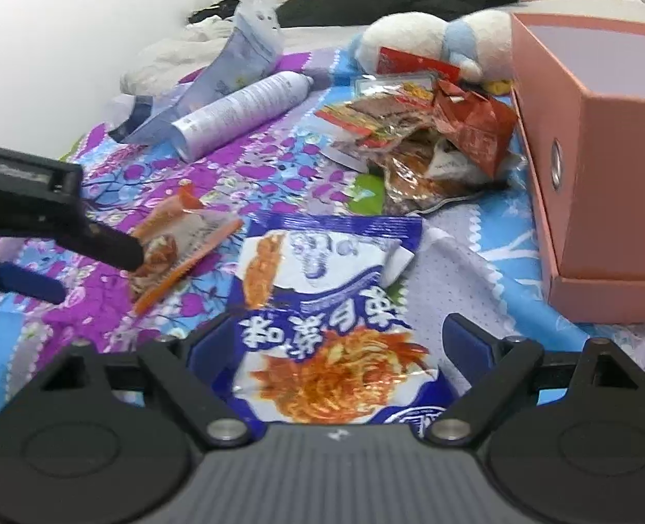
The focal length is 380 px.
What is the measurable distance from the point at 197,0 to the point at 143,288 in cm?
213.7

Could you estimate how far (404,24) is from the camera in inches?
16.26

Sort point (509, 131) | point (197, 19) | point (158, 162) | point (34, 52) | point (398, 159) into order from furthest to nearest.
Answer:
point (197, 19), point (34, 52), point (158, 162), point (398, 159), point (509, 131)

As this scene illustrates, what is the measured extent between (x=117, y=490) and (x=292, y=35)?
819 millimetres

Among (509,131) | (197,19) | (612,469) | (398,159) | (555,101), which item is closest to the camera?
(612,469)

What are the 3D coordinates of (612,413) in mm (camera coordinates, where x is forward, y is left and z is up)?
(51, -52, -29)

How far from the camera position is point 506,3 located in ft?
2.326

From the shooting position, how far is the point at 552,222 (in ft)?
0.569

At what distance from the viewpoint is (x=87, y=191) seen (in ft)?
1.229

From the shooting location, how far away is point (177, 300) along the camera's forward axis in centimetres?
24.1

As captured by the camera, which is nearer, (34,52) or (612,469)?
(612,469)

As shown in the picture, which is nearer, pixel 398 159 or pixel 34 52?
pixel 398 159

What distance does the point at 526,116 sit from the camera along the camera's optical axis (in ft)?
0.861

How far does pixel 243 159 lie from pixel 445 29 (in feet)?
1.001

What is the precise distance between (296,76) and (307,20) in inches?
13.47

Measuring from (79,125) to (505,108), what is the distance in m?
1.426

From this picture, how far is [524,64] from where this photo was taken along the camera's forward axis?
0.804 ft

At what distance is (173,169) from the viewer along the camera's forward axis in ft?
1.476

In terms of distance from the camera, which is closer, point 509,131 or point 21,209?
point 21,209

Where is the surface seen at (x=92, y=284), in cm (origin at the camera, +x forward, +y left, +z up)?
(28.7, 19.8, -2.3)

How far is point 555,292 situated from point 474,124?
0.146 meters

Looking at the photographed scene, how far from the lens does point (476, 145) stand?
0.820 ft

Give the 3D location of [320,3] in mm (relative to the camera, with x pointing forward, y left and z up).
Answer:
(715, 11, 573)
